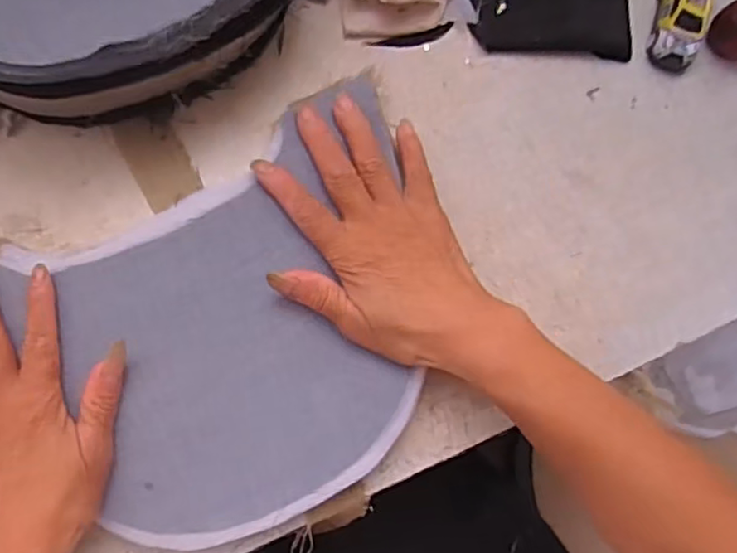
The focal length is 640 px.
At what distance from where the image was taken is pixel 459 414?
39.5 centimetres

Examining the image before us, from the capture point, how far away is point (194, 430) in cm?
34.2

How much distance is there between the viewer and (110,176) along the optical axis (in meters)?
0.386

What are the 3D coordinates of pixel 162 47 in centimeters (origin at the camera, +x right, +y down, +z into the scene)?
(-10.8, -11.7, 33.5)

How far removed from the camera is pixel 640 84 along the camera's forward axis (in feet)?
1.524

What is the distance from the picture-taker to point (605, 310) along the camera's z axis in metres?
0.428

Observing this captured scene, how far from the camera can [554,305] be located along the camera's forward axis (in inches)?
16.68

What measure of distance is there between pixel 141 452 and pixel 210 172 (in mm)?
176

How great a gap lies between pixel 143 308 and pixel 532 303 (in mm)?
239

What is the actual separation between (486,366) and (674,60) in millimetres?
253

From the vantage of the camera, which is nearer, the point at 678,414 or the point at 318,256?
the point at 318,256

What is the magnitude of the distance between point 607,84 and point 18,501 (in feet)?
1.433

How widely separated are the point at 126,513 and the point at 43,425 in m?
0.067

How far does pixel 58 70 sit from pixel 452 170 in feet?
0.781

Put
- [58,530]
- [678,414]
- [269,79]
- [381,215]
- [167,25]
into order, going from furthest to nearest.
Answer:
1. [678,414]
2. [269,79]
3. [381,215]
4. [167,25]
5. [58,530]

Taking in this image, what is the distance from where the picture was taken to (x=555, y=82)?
17.88 inches

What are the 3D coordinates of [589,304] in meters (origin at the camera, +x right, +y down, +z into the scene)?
(0.136, 0.021, 0.427)

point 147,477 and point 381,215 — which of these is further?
point 381,215

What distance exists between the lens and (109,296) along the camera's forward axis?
346 mm

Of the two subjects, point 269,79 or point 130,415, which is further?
point 269,79

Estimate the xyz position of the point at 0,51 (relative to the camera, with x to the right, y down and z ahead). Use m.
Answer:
(-0.182, -0.110, 0.309)

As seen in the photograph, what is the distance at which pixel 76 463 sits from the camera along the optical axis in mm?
306

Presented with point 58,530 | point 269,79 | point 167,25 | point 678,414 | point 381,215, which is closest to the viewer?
point 58,530
